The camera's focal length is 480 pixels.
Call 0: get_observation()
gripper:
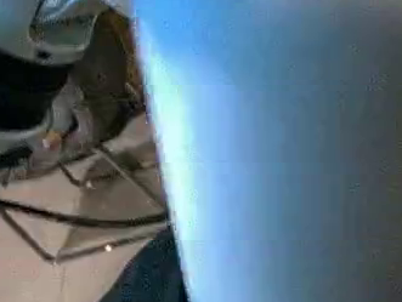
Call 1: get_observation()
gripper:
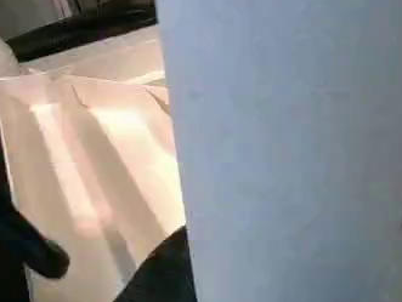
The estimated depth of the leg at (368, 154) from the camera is five centimetres.
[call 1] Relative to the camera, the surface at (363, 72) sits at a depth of four centimetres.
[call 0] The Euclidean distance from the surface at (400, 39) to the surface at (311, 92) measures one centimetre.
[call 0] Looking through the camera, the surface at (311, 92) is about five centimetres away.
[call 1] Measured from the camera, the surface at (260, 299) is six centimetres away.
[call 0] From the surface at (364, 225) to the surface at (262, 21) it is three centimetres.
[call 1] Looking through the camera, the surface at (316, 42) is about four centimetres away.
